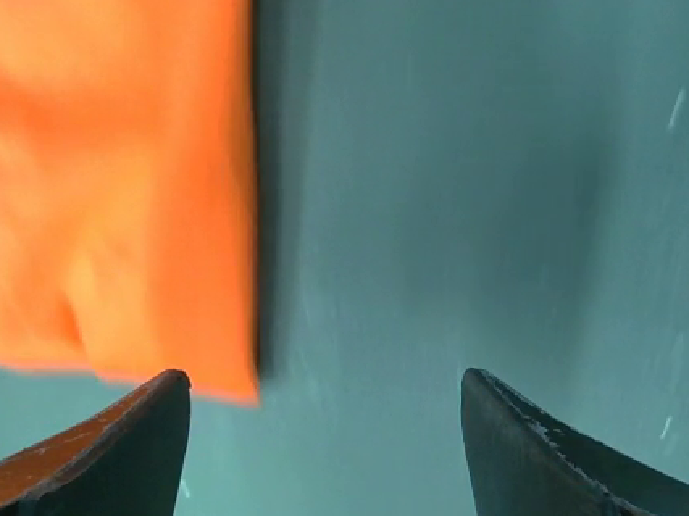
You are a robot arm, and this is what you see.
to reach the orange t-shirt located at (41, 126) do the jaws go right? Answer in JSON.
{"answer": false}
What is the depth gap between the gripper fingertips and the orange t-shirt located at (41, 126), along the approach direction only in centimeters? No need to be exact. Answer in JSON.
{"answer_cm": 8}
